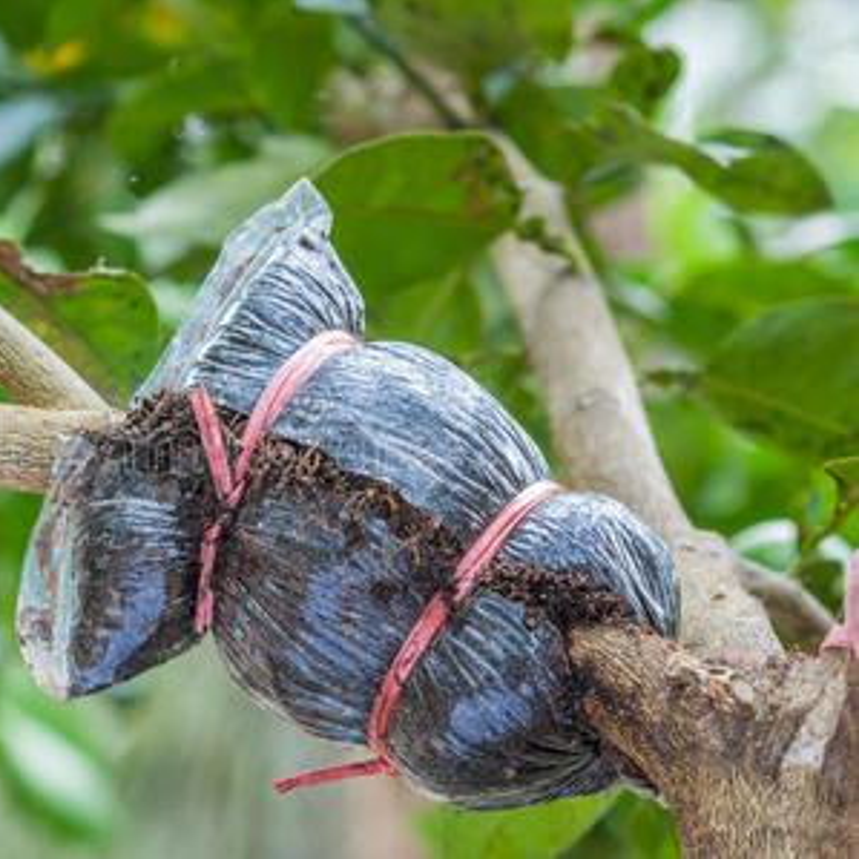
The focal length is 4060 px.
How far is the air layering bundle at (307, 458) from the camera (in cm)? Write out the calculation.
Edges: (182, 321), (639, 786)
True span: about 13.4 cm
Apparent span = sqrt((639 - 182)^2 + (786 - 321)^2) = 652 px
Distance from the camera = focal length * true span / apparent span = 4060 * 13.4 / 652 = 83.4 cm
